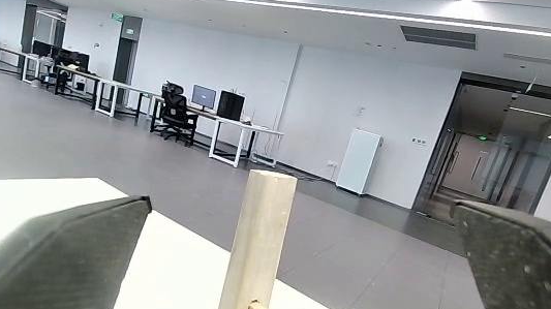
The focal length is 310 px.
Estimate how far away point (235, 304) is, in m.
0.190
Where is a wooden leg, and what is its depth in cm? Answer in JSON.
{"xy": [269, 192], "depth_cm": 18.3}
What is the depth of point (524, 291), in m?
0.065
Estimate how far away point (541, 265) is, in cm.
6.0
